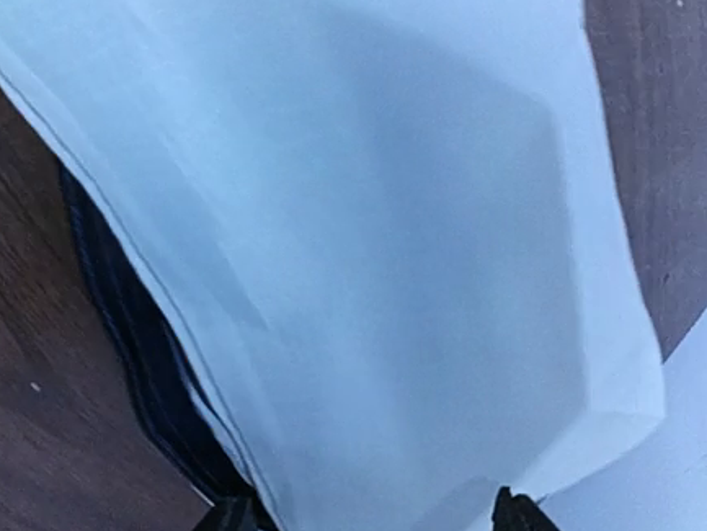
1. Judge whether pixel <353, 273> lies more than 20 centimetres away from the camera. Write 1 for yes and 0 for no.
0
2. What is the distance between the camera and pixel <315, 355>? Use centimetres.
12.4
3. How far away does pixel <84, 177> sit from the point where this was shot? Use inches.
3.7
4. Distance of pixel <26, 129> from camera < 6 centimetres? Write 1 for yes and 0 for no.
0
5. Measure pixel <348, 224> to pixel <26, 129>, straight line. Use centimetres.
6.8
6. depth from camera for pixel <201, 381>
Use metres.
0.118
